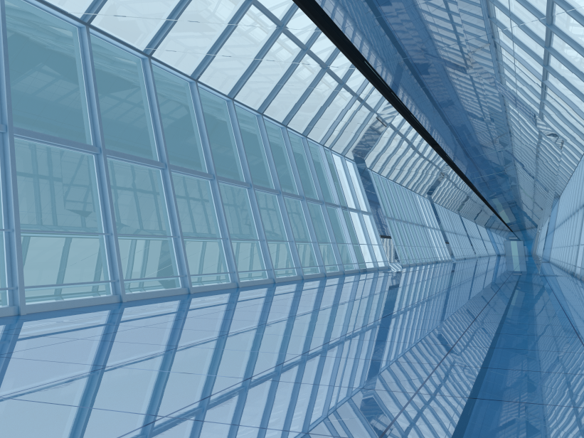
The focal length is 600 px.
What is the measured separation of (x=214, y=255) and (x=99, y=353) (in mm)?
31128

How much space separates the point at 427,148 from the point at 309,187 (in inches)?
790

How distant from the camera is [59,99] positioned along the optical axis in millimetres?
46381

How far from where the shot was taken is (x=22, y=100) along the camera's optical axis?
156ft

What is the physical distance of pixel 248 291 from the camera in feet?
39.3

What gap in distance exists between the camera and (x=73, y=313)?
7898 millimetres

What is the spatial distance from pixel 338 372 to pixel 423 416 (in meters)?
1.10

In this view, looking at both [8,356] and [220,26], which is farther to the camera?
[220,26]

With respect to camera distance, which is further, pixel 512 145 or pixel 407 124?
pixel 512 145

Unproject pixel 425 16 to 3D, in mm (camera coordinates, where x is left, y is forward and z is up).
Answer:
(-1857, 7922, 2691)

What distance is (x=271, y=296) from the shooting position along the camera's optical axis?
11.0 metres

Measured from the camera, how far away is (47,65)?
4733cm

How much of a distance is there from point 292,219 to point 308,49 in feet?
88.3

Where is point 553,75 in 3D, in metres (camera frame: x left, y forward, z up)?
(-5.40, 12.19, 2.85)

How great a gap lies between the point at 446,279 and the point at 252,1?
12491mm

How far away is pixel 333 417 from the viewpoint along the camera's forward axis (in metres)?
3.27

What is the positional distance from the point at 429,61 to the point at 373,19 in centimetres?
250

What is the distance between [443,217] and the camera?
181ft

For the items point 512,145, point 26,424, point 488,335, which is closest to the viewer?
point 26,424

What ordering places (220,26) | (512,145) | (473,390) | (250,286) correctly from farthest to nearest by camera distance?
(512,145), (250,286), (220,26), (473,390)

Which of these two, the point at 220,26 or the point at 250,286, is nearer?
the point at 220,26

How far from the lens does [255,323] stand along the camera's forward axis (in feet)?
22.9

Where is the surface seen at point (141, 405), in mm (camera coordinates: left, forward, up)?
(754, 3442, -886)
